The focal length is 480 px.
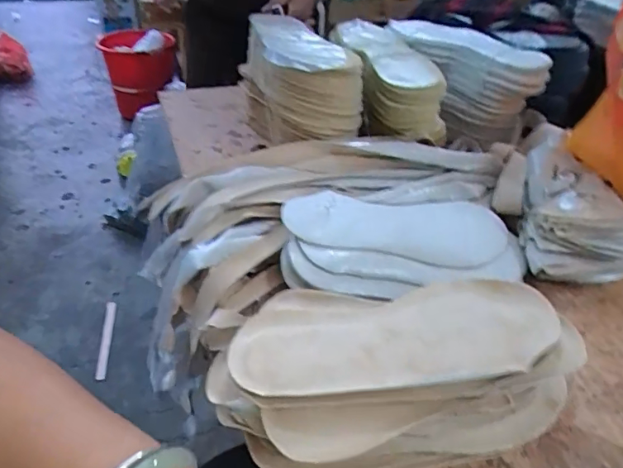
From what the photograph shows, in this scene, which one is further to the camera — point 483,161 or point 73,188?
point 73,188

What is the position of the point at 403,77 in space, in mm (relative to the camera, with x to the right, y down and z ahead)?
(114, -194, 602)

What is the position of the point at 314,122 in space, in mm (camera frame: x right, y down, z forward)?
(4, -139, 606)

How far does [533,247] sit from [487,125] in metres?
0.282

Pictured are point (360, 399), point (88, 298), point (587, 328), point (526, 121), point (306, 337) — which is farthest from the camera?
point (88, 298)

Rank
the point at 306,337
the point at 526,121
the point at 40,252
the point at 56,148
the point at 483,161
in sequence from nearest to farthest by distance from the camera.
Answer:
the point at 306,337, the point at 483,161, the point at 526,121, the point at 40,252, the point at 56,148

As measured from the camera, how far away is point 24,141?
83.36 inches

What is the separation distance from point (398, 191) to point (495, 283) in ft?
0.606

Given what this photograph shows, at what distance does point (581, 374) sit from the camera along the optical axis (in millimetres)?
414

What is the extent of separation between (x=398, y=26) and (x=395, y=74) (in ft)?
0.736

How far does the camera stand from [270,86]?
0.631 meters

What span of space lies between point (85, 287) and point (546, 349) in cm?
143.2

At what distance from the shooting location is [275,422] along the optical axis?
307mm

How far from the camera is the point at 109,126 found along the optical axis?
7.580ft

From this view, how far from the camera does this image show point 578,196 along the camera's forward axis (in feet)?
1.615

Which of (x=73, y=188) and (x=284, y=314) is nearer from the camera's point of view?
(x=284, y=314)

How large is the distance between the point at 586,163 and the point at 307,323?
1.240 feet

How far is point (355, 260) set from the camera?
1.483 ft

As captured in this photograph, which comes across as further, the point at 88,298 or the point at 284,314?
the point at 88,298

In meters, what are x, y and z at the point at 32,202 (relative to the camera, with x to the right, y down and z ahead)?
(-1.047, -0.116, 1.820)

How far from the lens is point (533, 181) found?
53.3cm

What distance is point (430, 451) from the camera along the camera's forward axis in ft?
1.078

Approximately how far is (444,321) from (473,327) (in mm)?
22
